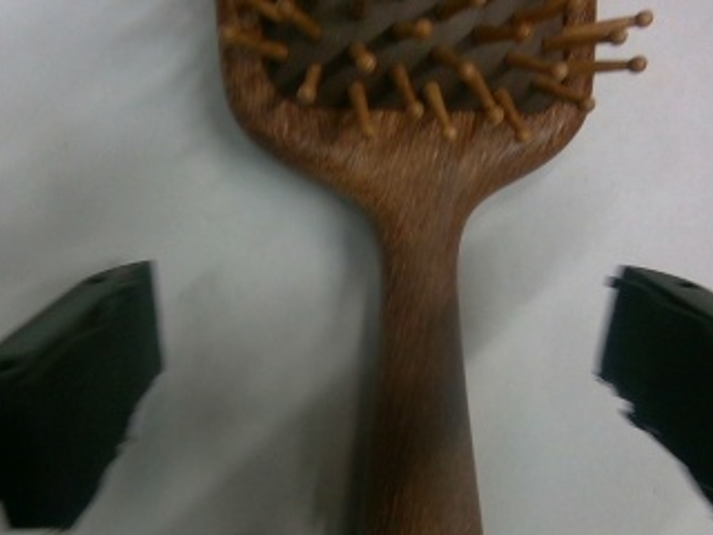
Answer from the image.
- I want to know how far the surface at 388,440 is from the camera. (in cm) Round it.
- Roughly 9 cm from the viewpoint.
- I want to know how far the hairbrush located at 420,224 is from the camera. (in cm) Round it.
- Roughly 10 cm from the viewpoint.
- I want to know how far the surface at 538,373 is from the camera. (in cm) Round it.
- Roughly 13 cm from the viewpoint.
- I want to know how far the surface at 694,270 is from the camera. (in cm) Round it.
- Roughly 14 cm from the viewpoint.
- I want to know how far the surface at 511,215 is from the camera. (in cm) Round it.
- Roughly 12 cm from the viewpoint.
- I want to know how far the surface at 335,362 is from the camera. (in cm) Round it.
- Roughly 12 cm from the viewpoint.
